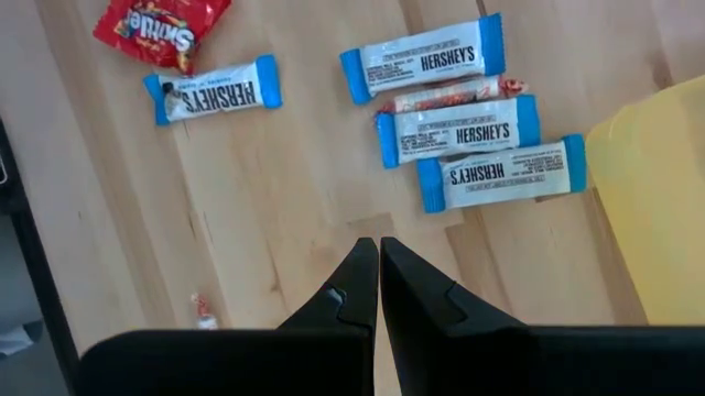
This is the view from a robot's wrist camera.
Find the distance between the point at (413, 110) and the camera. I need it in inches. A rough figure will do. Depth: 9 in.
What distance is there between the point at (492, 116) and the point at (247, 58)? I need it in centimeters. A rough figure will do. Somewhere around 16 cm.
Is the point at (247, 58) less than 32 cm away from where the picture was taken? Yes
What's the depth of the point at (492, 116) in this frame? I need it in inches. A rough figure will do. Depth: 8 in.
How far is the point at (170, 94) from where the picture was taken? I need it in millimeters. 240 mm from the camera.
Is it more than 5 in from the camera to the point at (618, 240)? Yes
